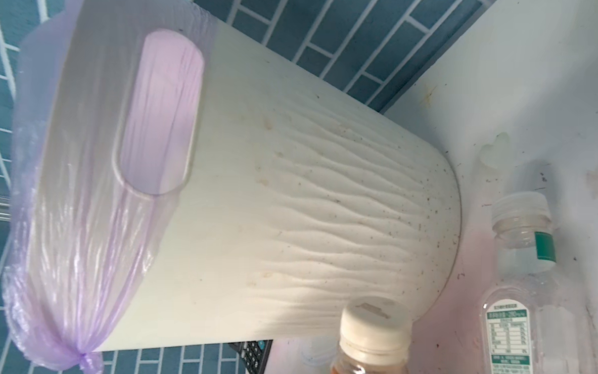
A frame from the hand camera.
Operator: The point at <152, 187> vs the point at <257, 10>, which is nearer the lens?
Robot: the point at <152, 187>
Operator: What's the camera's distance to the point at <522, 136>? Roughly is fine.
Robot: 277 mm
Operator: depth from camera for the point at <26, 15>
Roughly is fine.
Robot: 465 mm
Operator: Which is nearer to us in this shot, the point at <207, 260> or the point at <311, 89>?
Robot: the point at <207, 260>
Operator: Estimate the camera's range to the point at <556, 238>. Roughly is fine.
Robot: 226 mm
